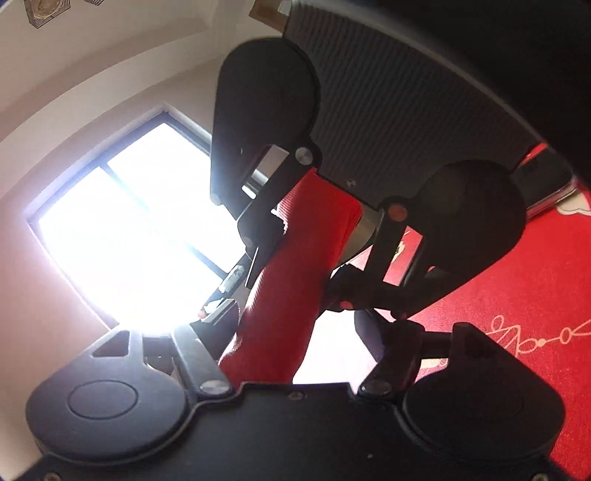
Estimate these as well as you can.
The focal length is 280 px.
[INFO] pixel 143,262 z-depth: 154 centimeters
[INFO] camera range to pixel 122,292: 140 centimeters
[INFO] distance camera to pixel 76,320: 114 centimeters
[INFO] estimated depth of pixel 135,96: 179 centimeters
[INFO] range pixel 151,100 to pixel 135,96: 17 centimeters
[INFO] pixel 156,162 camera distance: 184 centimeters
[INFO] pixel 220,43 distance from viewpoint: 203 centimeters
